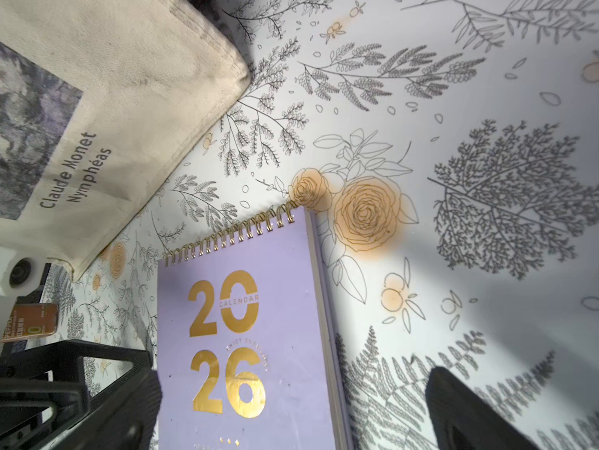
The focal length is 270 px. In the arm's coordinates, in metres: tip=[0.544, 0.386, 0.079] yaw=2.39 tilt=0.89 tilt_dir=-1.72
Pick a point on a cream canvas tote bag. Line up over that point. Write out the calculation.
Cream canvas tote bag: pixel (106, 87)
Where the gripper would land: (357, 354)
Gap right in the image ≈ -0.164 m
Gap up in the image ≈ 0.173 m
Image right, in the arm's axes = (cos(yaw), sin(yaw)) = (cos(2.39), sin(2.39)) = (-0.731, 0.683)
Image up, in the arm's axes = (-sin(yaw), cos(yaw)) = (-0.683, -0.731)
Move = gap right × image right + gap up × image up = -0.164 × (-0.731, 0.683) + 0.173 × (-0.683, -0.731) = (0.002, -0.238) m
New position = tip + move = (0.544, 0.386) + (0.002, -0.238) = (0.546, 0.148) m
Distance to move = √(0.002² + (-0.238)²) = 0.238 m
Lined up to begin with (within 0.02 m)? 0.238 ≥ 0.02, so no
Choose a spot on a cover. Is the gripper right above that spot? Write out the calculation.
Cover: pixel (245, 340)
Where the gripper would land: (357, 354)
Gap right in the image ≈ -0.069 m
Gap up in the image ≈ 0.001 m
Image right, in the arm's axes = (cos(yaw), sin(yaw)) = (cos(2.39), sin(2.39)) = (-0.731, 0.683)
Image up, in the arm's axes = (-sin(yaw), cos(yaw)) = (-0.683, -0.731)
Move = gap right × image right + gap up × image up = -0.069 × (-0.731, 0.683) + 0.001 × (-0.683, -0.731) = (0.050, -0.048) m
New position = tip + move = (0.544, 0.386) + (0.050, -0.048) = (0.594, 0.338) m
Distance to move = √(0.050² + (-0.048)²) = 0.069 m
Lined up (within 0.02 m)? 0.069 ≥ 0.02, so no
